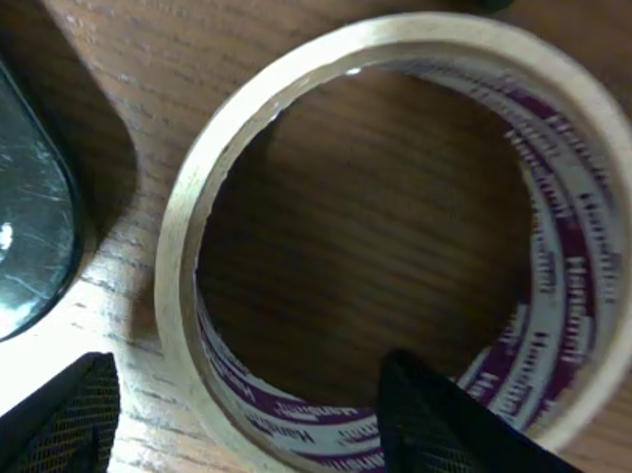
Is the tape roll located at (x=578, y=283) left or right of the gripper, and by how much (m)? A rough figure will do. Tell me briefly.
About 0.07 meters right, I think.

The tape roll located at (x=578, y=283) is how far from the camera (m)? A rough figure will do. Tell me briefly.
Roughly 0.10 meters from the viewpoint.

